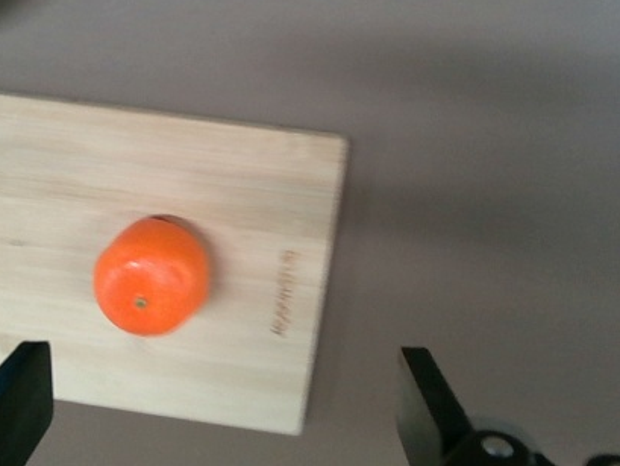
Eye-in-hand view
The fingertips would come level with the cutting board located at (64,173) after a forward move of 245 millimetres.
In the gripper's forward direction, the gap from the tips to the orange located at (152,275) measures 196 millimetres.
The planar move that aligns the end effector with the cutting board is 127 millimetres left and 29 millimetres up.
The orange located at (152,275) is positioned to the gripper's left.
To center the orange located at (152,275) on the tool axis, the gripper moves 58 millimetres left and 28 millimetres down.
